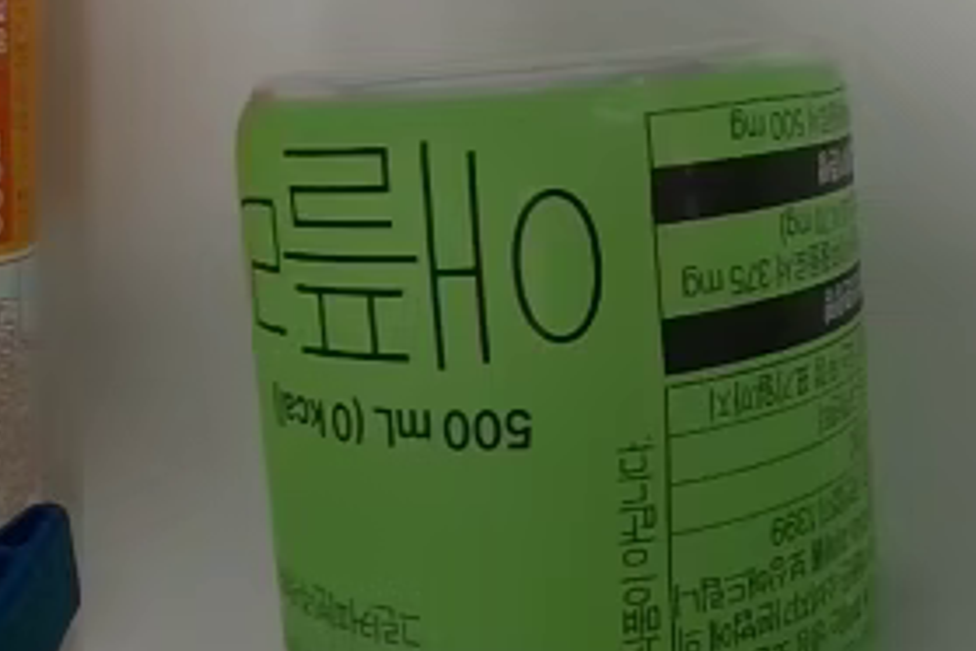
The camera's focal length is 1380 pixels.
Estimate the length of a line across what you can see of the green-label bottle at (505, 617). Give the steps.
True size ≈ 5.9 cm
Endpoints: (286, 631), (880, 594)
Size in the image = √((880 − 286)² + (631 − 594)²) = 595 px
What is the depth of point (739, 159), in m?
0.120
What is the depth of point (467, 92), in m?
0.117
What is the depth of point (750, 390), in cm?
12.1
